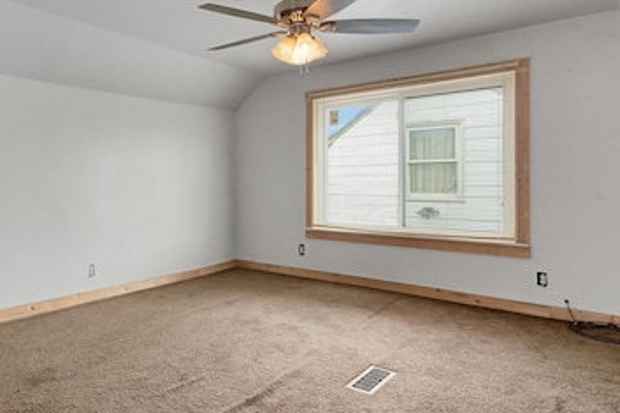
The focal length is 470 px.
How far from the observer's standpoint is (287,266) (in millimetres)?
6363

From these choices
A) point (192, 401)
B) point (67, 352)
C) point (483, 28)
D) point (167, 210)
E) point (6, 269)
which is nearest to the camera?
point (192, 401)

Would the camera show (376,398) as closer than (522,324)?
Yes

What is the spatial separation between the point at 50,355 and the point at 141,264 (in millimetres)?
2204

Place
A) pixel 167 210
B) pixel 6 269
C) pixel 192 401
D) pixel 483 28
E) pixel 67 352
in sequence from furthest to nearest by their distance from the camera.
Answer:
1. pixel 167 210
2. pixel 483 28
3. pixel 6 269
4. pixel 67 352
5. pixel 192 401

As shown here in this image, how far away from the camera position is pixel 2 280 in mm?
3941

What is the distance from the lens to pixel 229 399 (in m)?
2.77

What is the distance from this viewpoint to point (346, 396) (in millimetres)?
2937

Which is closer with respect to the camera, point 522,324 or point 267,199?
point 522,324

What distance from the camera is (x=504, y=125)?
4.96m

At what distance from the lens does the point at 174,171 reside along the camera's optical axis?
5.83 m

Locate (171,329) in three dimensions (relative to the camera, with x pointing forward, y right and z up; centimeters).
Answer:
(397, -123, -108)

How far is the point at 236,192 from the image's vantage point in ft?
22.3

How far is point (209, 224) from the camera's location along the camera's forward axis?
6.39 m

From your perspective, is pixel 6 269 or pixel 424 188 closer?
pixel 6 269

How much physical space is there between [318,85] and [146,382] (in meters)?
4.19

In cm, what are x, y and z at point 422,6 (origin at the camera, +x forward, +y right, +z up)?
(396, 86, 162)

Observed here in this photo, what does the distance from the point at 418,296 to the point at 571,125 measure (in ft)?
7.07

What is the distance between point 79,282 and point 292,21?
11.4 feet

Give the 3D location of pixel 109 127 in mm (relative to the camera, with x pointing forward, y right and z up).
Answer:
(4934, -2281, 899)

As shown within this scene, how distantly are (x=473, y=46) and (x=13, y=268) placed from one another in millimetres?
5014

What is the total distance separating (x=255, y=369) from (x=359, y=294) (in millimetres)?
2333

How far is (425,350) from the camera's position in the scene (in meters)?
3.78
